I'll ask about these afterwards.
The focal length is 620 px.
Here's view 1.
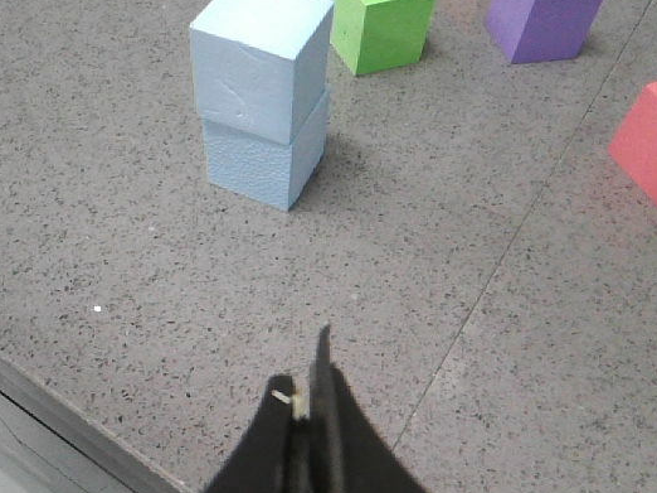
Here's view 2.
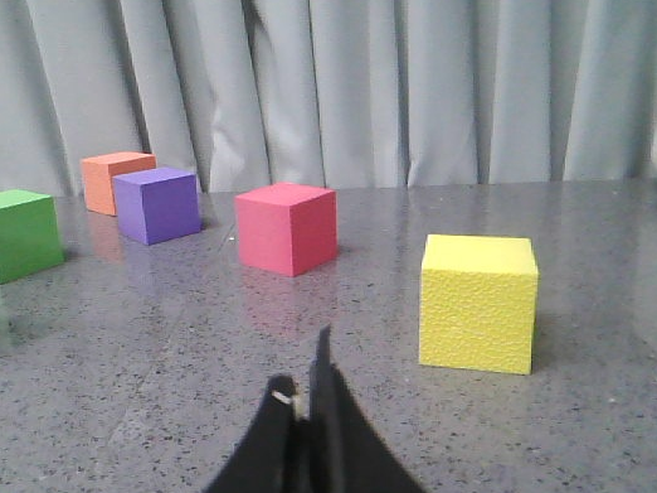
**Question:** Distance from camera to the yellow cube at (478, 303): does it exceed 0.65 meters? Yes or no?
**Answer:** no

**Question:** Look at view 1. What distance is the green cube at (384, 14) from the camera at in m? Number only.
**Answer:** 0.465

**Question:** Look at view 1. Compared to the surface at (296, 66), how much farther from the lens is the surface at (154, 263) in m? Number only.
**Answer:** 0.051

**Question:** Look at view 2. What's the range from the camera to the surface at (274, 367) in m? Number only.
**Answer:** 0.360

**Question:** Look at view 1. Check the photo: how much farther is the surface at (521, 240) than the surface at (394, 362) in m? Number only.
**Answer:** 0.064

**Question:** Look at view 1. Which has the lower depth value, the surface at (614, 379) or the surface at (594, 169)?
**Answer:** surface at (614, 379)

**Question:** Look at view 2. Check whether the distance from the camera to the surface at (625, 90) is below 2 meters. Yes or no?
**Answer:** yes

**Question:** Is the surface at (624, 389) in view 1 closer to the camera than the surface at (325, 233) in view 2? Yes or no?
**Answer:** yes

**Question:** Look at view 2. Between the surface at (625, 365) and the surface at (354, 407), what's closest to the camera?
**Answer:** surface at (354, 407)

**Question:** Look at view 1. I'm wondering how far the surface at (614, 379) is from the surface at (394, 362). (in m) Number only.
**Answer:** 0.122

